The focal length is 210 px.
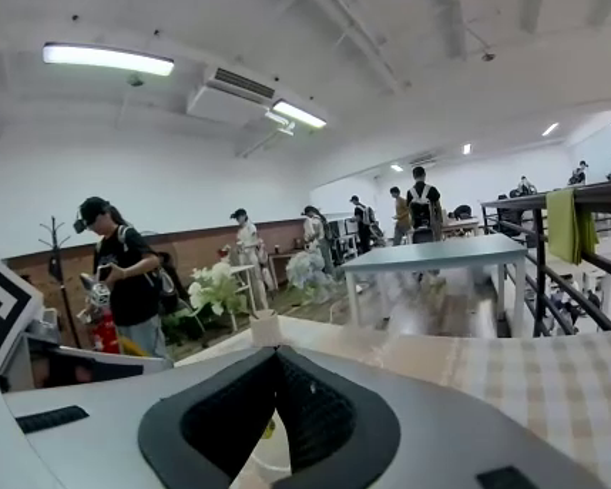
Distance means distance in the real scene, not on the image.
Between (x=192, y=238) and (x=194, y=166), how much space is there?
1154 millimetres

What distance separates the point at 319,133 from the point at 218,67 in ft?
9.936

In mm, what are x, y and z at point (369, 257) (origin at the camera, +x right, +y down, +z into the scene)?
(499, 100, 1667)

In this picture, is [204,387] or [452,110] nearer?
[204,387]

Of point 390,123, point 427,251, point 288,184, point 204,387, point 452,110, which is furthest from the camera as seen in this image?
point 288,184

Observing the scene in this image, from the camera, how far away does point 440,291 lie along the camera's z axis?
8.156 ft

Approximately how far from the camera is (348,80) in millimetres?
3027

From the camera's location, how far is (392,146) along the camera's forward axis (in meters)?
3.731

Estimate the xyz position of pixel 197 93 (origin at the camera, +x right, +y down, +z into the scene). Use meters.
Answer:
(-1.162, -1.699, 1.903)

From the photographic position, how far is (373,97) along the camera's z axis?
3615 mm

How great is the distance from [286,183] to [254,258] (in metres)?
2.337

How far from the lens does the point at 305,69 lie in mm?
2606

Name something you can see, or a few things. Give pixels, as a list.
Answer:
- white cup [264, 462]

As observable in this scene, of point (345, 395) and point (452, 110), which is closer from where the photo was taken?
point (345, 395)

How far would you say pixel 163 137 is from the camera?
2.559 m

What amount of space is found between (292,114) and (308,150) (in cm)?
183.1

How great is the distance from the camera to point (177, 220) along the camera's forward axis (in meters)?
2.728

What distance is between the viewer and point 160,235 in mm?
2515
